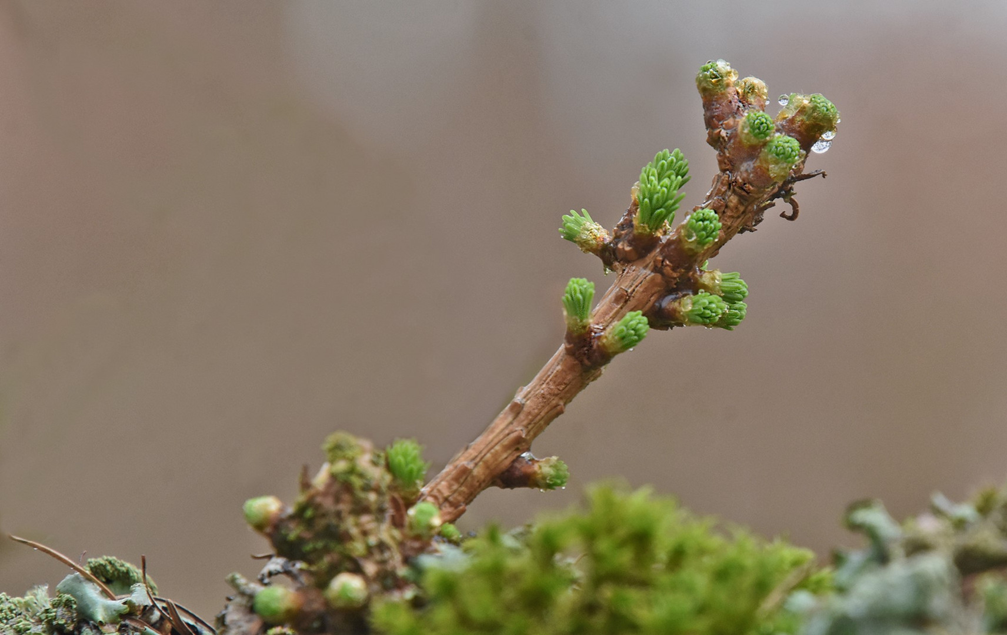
Query: distance from camera to the brown woody branch near <629, 294>, in inches?
Result: 3.7
Query: From the image, estimate how long the brown woody branch near <629, 294> really is. Measure in inches.
Result: 2.0
Query: If I'm looking through this camera, how far away is the tiny green sprout near <660, 191>, in inches?
Result: 3.6
